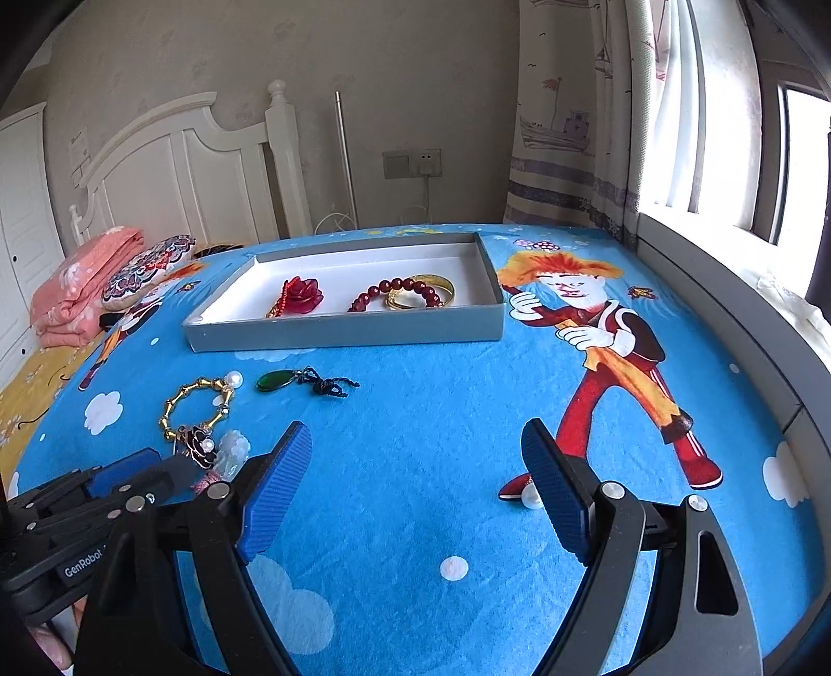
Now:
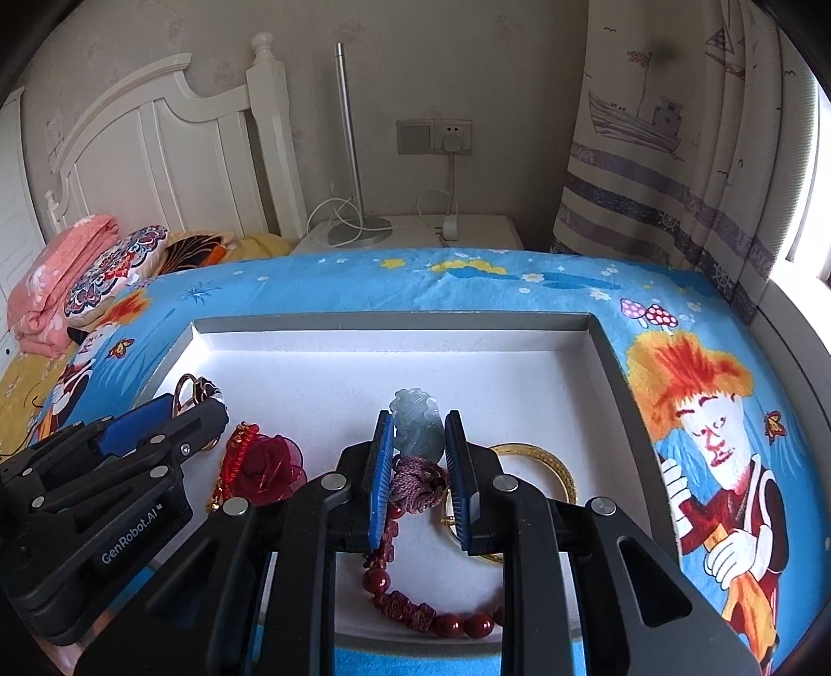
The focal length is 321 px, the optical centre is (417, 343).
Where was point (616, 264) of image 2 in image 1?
[522, 226]
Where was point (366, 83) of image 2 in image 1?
[358, 123]
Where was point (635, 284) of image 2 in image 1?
[533, 234]
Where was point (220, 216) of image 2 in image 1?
[240, 230]
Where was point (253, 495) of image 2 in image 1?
[295, 297]
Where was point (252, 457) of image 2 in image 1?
[297, 285]
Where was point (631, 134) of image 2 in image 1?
[548, 143]
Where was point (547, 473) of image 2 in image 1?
[441, 289]
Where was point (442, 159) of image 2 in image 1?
[419, 181]
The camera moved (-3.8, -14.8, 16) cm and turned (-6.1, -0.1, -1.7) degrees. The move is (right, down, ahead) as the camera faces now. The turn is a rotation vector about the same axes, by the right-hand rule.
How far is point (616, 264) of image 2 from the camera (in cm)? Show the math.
Same point in image 1: (522, 226)
Lens distortion: too large to triangulate
Depth ~ 29.1 cm
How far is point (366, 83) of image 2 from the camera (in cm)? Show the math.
Same point in image 1: (358, 123)
Lens distortion: too large to triangulate
Depth ~ 56.2 cm
